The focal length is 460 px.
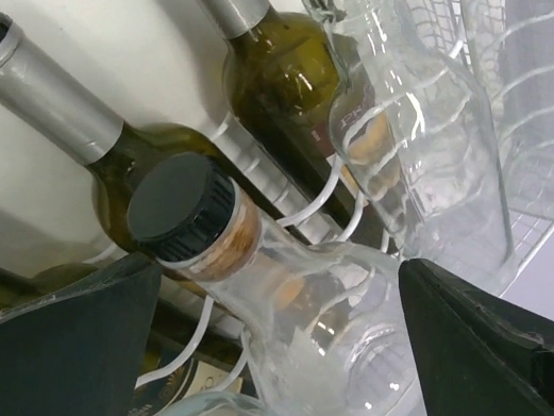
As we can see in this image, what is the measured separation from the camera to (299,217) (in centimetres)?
21.2

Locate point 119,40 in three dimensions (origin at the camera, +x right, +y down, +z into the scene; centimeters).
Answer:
(-8.2, -8.8, 24.0)

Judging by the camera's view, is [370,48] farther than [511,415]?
Yes

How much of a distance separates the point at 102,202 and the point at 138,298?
0.109 meters

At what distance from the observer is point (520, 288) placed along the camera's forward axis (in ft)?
1.653

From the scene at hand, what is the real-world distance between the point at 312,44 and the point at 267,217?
0.129m

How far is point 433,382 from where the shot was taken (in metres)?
0.114

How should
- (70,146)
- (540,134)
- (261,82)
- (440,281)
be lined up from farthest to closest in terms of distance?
(540,134) > (261,82) > (70,146) > (440,281)

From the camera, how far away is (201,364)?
0.943 ft

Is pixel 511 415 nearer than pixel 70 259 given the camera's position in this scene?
Yes

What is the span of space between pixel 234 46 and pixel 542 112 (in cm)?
17.5

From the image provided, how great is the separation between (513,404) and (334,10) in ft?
0.382

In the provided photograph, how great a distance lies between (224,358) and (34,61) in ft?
0.691

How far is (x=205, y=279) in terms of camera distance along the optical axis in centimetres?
12.7

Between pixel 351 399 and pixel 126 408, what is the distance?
0.088 m

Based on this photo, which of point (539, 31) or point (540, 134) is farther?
point (540, 134)

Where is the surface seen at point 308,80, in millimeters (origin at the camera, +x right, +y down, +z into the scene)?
(16, -66, 235)

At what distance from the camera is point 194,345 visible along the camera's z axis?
0.692ft

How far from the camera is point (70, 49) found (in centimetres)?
22.8

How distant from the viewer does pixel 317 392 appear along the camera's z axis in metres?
0.173

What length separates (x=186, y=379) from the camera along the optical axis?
275 mm

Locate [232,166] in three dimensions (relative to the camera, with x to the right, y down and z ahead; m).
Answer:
(-0.025, -0.024, 0.260)

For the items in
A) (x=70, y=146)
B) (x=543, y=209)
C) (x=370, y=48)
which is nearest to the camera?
(x=370, y=48)
